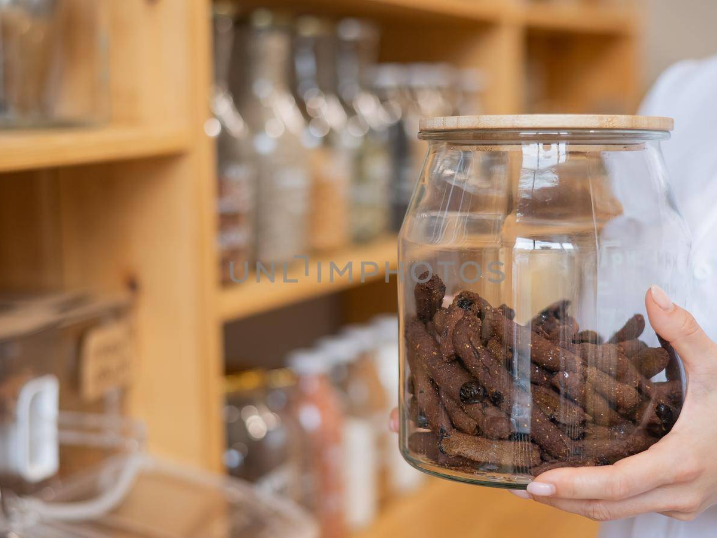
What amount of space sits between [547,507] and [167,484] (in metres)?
0.81

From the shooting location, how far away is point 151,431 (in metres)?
0.94

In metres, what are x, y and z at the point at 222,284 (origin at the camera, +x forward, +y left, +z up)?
(0.98, 0.15, -0.02)

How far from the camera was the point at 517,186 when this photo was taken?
52cm

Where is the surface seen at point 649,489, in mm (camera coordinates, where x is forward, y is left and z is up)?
(477, -161, -122)

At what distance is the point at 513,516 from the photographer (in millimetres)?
1440

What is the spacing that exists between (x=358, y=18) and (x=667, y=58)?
1.12 metres

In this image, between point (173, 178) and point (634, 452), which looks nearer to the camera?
point (634, 452)

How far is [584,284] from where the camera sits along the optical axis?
1.74ft

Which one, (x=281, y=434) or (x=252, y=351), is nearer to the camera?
(x=281, y=434)

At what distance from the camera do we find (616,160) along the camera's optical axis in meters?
0.53

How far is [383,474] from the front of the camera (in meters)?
1.34

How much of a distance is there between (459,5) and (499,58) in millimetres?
208

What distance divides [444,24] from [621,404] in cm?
110

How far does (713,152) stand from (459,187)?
0.31m

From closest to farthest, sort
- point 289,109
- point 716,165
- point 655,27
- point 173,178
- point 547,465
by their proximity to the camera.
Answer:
point 547,465 < point 716,165 < point 173,178 < point 289,109 < point 655,27

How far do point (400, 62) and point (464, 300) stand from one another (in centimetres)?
117

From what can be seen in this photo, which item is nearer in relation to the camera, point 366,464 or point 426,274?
point 426,274

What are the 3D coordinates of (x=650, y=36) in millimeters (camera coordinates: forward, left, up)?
(2207, -749, 594)

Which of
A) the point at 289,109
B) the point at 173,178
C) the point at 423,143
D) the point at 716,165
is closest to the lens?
the point at 716,165

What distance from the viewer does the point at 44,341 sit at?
80 cm

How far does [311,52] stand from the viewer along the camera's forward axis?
47.5 inches

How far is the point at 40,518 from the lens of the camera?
0.78 m
